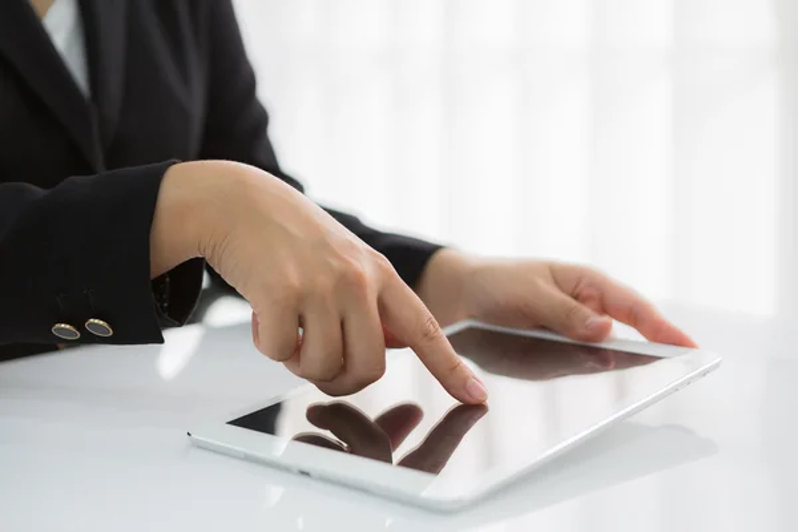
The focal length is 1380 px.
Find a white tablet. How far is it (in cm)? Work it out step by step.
Pixel: (452, 434)
Edges: (193, 442), (716, 366)
Size in the image = sqrt((716 - 193)^2 + (442 - 366)^2) = 528 px
True size: about 25.5 cm
Depth = focal length * true size / size in the image = 1380 * 25.5 / 528 = 66.6 cm
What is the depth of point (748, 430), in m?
0.682
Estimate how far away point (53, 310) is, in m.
0.740
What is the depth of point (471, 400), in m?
0.685
